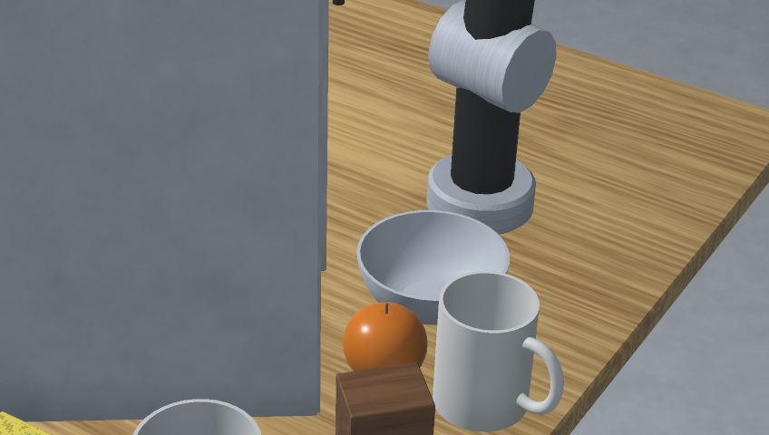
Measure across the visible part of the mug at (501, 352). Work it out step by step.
Physical size ≈ 9.4 cm
Opposite edges: (436, 348), (556, 356)
Size in the image = √((556 − 436)² + (356 − 348)²) = 120 px
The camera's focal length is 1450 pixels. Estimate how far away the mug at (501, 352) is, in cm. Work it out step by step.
Depth = focal length × physical size / size in the image = 1450 × 9.4 / 120 = 113.6 cm
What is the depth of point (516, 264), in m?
1.322
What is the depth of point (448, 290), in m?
1.129
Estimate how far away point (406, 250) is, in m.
1.298
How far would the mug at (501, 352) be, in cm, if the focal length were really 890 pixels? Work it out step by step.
Depth = focal length × physical size / size in the image = 890 × 9.4 / 120 = 69.7 cm
